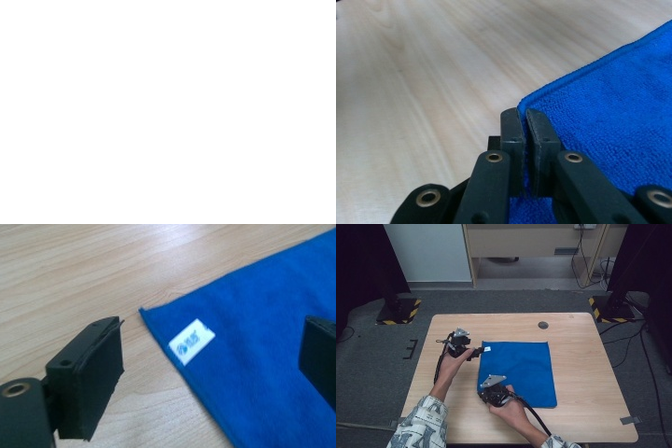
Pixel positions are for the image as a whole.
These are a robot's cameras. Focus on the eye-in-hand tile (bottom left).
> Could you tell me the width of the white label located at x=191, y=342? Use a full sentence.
A gripper closing on the white label located at x=191, y=342 needs an opening of about 2.3 cm.
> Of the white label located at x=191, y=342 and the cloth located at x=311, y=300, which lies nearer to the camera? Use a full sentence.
In the depth comparison of the white label located at x=191, y=342 and the cloth located at x=311, y=300, the closer one is the white label.
